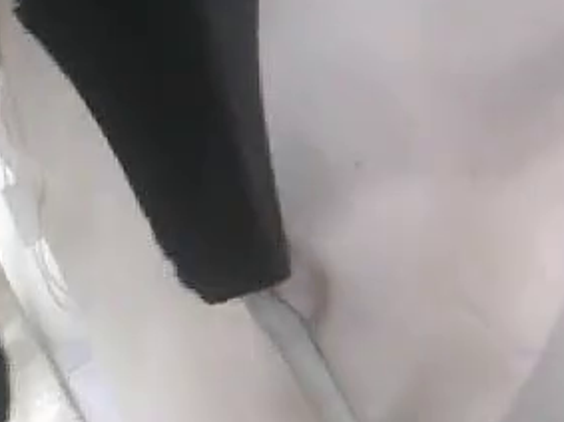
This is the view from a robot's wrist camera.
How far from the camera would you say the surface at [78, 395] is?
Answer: 31.5 cm, roughly.
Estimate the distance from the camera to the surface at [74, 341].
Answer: Somewhere near 31.3 cm.
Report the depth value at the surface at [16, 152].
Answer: It's roughly 31.0 cm from the lens.
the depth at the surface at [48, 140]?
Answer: Maybe 29.4 cm.
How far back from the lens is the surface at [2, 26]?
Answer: Roughly 28.7 cm.
